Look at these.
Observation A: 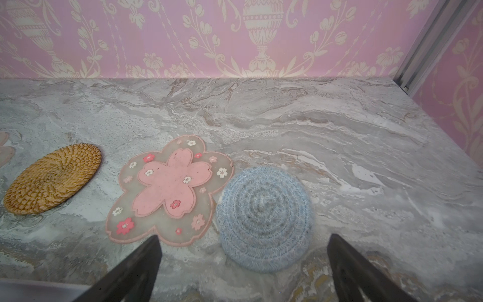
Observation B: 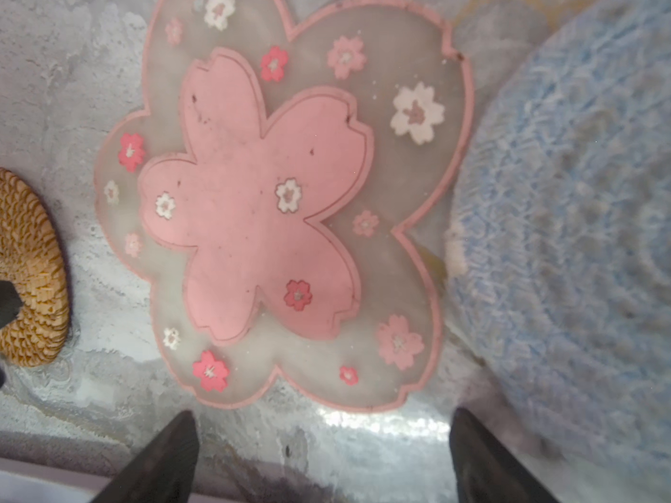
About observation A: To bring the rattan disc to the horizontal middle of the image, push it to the right.
